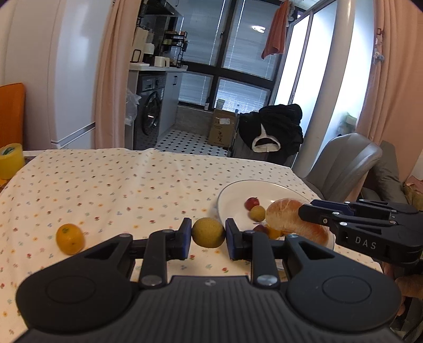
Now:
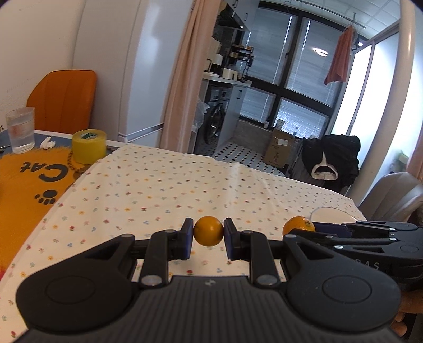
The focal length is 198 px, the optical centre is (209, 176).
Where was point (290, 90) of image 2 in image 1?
[228, 68]
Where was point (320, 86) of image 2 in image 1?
[259, 61]
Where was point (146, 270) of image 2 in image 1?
on the gripper
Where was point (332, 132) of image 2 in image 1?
[273, 104]
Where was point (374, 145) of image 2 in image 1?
[316, 110]
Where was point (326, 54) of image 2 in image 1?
[263, 30]
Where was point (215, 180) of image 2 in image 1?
[122, 171]
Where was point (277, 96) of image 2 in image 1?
[215, 76]
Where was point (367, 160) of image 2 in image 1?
[311, 126]
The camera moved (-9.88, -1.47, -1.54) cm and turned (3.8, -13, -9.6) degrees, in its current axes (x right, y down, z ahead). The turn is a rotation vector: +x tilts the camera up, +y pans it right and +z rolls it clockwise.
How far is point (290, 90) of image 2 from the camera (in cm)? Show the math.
Match in image 1: (228, 68)
Lens distortion: too large to triangulate
Estimated depth ≈ 237.7 cm
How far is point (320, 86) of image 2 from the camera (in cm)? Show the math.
Match in image 1: (259, 61)
Lens distortion: too large to triangulate
Estimated depth ≈ 218.6 cm
